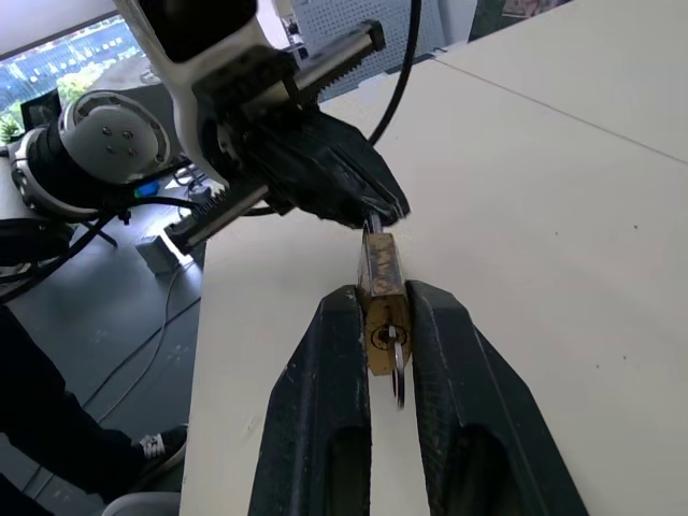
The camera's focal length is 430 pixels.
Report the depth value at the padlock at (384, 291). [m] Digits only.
0.090
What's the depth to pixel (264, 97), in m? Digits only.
0.162
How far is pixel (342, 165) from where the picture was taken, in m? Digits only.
0.136
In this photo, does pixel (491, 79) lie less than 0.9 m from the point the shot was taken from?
yes
